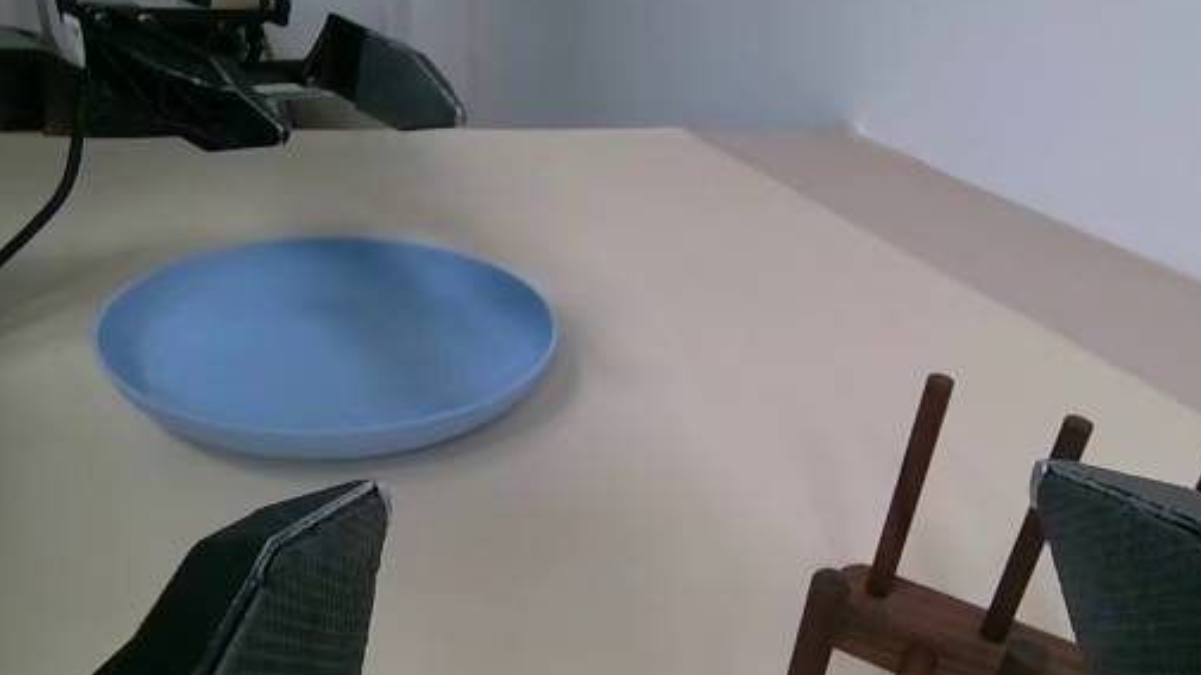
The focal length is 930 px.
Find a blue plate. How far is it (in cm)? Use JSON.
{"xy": [281, 348], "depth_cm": 41.0}
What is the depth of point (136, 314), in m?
0.392
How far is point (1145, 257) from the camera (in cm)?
66.4
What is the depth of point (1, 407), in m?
0.354
